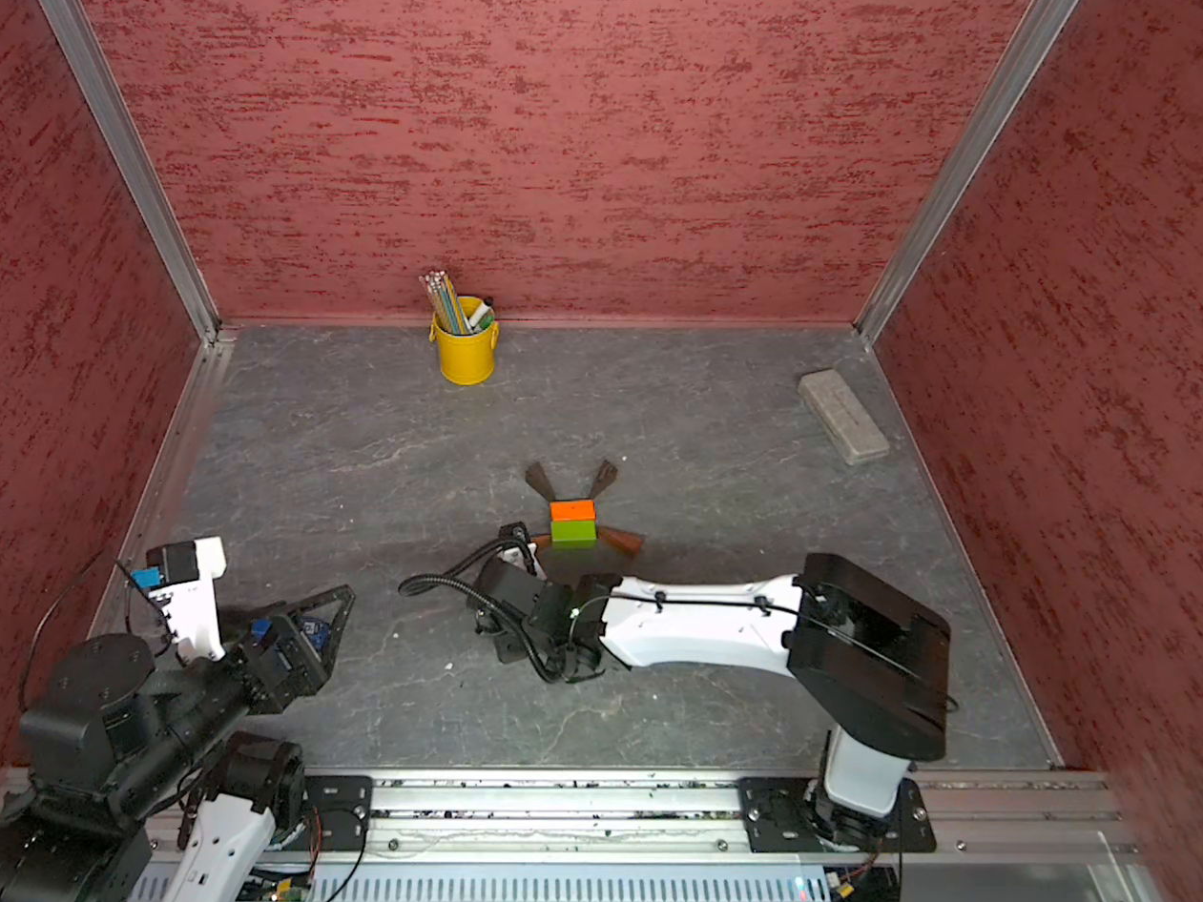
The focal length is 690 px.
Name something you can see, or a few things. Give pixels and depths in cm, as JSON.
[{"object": "dark triangle block", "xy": [536, 475], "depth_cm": 101.3}, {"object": "orange rectangular block", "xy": [561, 510], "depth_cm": 97.2}, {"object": "white slotted cable duct", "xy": [794, 886], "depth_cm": 72.0}, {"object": "aluminium front rail", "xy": [414, 816], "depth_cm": 76.5}, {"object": "yellow metal pencil bucket", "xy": [466, 359], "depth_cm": 111.9}, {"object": "grey marbled pencil case", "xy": [835, 406], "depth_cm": 108.6}]
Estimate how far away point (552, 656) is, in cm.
65.2
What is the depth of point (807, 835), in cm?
74.2
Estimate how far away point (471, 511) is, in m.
1.002
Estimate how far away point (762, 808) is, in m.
0.741
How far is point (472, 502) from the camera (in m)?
1.011
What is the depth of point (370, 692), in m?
0.841
